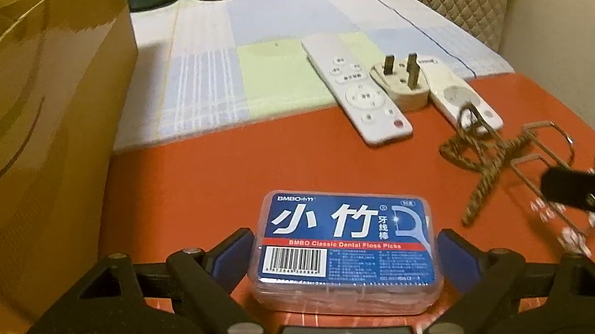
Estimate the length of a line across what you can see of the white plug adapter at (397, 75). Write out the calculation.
Actual span ≈ 5.0 cm
Endpoints: (389, 55), (412, 111)
Span in pixels = √((412 − 389)² + (111 − 55)²) = 61 px
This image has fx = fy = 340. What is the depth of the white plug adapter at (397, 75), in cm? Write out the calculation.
Depth = focal length × actual span / span in pixels = 340 × 5.0 / 61 = 27.9 cm
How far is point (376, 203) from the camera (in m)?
0.158
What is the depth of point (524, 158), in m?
0.242
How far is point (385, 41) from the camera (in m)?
0.374
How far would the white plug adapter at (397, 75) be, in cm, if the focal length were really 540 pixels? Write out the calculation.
Depth = focal length × actual span / span in pixels = 540 × 5.0 / 61 = 44.3 cm
